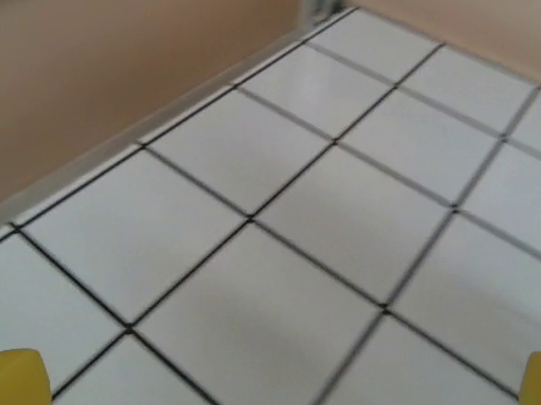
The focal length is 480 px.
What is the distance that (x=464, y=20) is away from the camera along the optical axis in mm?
474

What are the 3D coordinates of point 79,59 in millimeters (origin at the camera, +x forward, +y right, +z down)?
(337, -133, -100)

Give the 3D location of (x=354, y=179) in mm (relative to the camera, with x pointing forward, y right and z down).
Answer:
(340, 60, -16)

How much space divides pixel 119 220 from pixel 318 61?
0.780 ft

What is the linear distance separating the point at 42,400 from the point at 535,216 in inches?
12.96

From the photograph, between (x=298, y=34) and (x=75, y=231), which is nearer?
(x=75, y=231)

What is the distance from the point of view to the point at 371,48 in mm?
460

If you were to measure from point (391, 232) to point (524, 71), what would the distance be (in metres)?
0.263

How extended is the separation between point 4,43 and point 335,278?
244 mm

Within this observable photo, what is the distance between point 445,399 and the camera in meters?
0.242

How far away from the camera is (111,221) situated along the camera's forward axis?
0.300 meters

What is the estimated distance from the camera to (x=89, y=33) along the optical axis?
333 mm

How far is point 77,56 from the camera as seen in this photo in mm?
334

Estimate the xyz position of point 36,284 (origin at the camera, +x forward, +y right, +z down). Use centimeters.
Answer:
(26.7, -12.9, 4.5)

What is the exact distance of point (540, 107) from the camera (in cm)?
41.7

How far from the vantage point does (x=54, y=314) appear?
256mm

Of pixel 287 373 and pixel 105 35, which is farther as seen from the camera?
pixel 105 35

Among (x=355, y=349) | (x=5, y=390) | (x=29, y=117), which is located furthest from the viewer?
(x=29, y=117)

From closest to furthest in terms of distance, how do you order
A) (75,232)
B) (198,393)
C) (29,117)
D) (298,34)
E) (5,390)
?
(5,390)
(198,393)
(75,232)
(29,117)
(298,34)

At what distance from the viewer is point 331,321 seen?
266 millimetres

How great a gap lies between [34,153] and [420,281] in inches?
10.91

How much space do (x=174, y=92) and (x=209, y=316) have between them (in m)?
0.236
